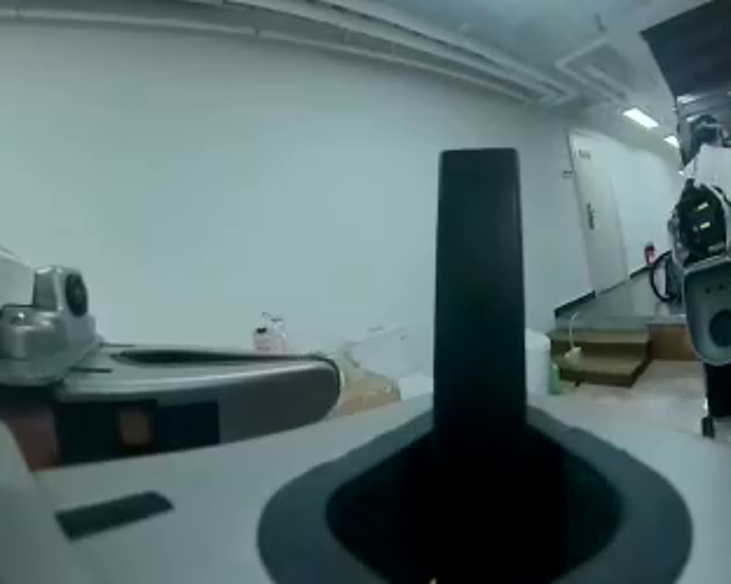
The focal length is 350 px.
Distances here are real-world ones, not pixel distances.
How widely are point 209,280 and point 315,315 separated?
565mm

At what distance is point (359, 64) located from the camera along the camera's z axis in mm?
2127

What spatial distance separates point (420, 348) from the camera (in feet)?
7.577

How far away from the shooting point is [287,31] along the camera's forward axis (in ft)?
6.056

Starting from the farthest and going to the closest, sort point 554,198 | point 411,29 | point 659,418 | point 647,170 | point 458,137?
point 647,170 → point 554,198 → point 458,137 → point 411,29 → point 659,418

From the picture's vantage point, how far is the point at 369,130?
2165mm

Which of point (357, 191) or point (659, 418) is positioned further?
point (357, 191)

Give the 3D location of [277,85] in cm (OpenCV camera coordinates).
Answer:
(-56.9, -114.7, 189.2)

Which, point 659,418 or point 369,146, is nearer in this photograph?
point 659,418

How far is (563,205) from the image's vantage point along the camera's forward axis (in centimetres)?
321.2

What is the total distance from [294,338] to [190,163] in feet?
3.352

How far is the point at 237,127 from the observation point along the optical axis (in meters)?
1.814

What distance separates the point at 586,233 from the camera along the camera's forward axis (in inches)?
135.12

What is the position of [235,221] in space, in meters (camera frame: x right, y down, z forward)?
(-0.668, -0.335, 1.829)

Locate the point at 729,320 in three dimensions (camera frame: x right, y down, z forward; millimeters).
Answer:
(1410, 194, 940)

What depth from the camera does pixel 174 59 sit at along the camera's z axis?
1637 millimetres

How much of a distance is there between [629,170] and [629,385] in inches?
162.03

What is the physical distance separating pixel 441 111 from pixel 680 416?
2.619 meters

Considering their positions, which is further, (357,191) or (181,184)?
(357,191)

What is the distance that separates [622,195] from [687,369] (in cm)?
331.9

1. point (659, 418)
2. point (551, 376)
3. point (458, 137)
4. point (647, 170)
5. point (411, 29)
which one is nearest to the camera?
point (659, 418)

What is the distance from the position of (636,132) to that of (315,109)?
5.633 metres

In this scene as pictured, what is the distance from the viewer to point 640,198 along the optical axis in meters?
4.338
